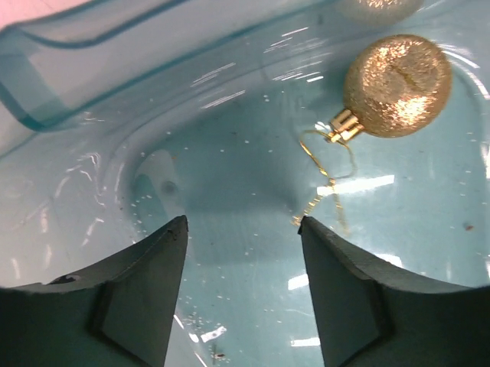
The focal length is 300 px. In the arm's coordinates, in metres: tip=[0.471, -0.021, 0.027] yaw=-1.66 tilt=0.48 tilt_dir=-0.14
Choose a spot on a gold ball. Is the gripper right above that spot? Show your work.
Gold ball: pixel (396, 88)
Spot straight below the gripper: (243, 212)
Gap right in the image ≈ 0.056 m
Gap up in the image ≈ 0.065 m
Image right, in the arm's axes = (cos(yaw), sin(yaw)) = (cos(-1.66), sin(-1.66)) = (-0.089, -0.996)
Image up, in the arm's axes = (-sin(yaw), cos(yaw)) = (0.996, -0.089)
Move = gap right · image right + gap up · image up = 0.056 · (-0.089, -0.996) + 0.065 · (0.996, -0.089) = (0.060, -0.062) m
Goal = tip + move = (0.471, -0.021) + (0.060, -0.062) = (0.531, -0.083) m
Length of the move = √(0.060² + (-0.062)²) = 0.086 m
Lined up (within 0.02 m)? 0.086 ≥ 0.02, so no
